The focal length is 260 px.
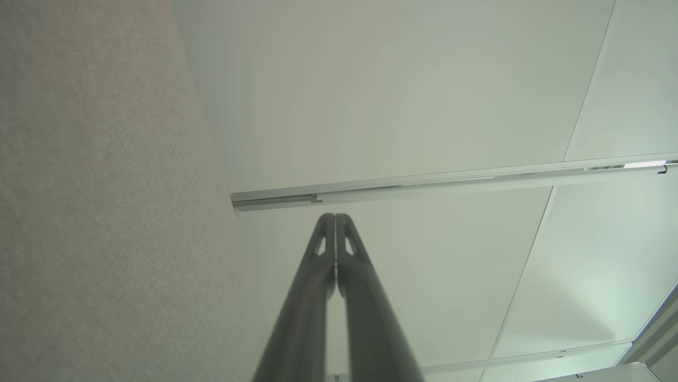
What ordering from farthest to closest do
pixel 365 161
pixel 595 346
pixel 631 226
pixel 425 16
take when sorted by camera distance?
pixel 595 346 > pixel 631 226 > pixel 365 161 > pixel 425 16

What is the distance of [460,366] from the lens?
132.1cm

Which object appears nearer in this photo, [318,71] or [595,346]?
[318,71]

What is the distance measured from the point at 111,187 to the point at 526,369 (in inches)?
75.66

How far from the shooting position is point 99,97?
7.00 inches

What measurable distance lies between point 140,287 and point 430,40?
0.703 m

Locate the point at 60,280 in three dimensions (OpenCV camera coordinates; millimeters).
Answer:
(-159, 44, 138)

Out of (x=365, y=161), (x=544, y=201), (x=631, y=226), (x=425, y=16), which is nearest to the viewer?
(x=425, y=16)

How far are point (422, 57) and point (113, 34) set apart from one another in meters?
0.603

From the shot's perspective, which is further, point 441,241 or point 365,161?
point 441,241

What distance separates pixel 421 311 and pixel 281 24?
1.102 metres

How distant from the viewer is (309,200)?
797 mm

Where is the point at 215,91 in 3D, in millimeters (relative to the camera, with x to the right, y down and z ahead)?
(-300, -264, 612)

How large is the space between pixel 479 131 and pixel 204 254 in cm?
73.3

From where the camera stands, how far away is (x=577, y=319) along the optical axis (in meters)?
1.201

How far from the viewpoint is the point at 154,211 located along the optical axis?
0.738ft

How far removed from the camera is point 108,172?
18.0 centimetres

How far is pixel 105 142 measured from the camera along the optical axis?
7.07 inches

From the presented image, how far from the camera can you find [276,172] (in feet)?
2.407

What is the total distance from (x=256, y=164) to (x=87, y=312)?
1.953 ft

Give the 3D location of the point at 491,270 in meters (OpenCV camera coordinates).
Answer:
(0.584, 0.265, 1.001)

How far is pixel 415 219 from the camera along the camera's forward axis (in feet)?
2.827

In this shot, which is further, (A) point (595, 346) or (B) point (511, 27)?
(A) point (595, 346)
